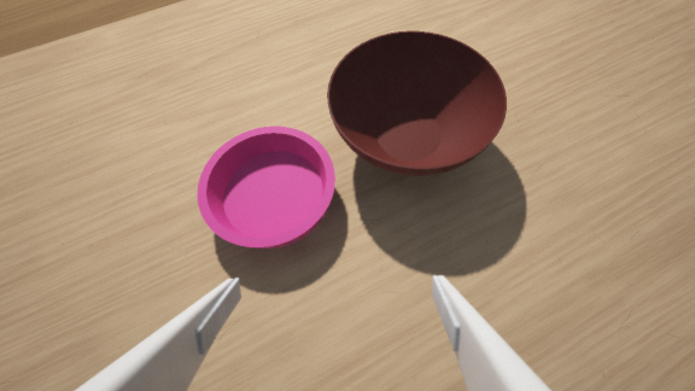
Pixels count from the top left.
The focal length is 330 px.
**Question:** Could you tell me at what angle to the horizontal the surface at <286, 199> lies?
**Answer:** 0°

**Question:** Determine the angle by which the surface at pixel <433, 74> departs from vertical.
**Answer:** 39°

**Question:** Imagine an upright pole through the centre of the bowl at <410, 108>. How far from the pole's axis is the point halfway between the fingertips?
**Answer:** 10.0 cm

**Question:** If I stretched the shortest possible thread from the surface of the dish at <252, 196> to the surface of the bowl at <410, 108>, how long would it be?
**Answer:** 1.2 cm

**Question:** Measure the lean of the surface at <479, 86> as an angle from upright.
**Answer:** 26°

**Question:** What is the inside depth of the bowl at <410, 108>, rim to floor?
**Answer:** 3.3 cm

